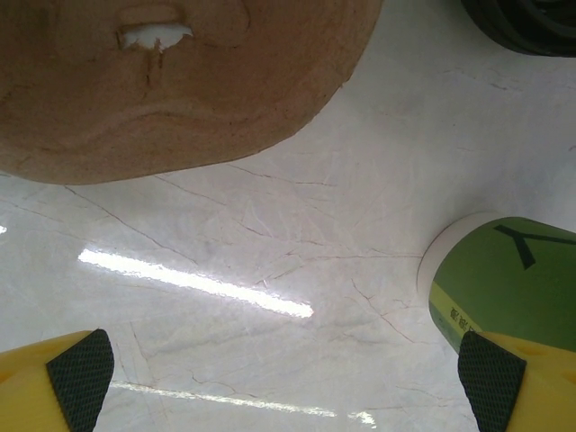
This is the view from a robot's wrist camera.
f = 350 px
Operator: In this picture, how far from the camera is the point at (93, 158)?
Robot: 7.8 cm
Operator: For the takeout coffee at pixel (504, 279) and the point at (355, 19), how much farther from the camera is the first?
Robot: 5.1 cm
Operator: What's the distance from my viewpoint to the brown pulp carrier at pixel (180, 81)?
Robot: 8.8 cm
Operator: which one is more distant the point at (177, 23) or the point at (283, 321)
Robot: the point at (283, 321)
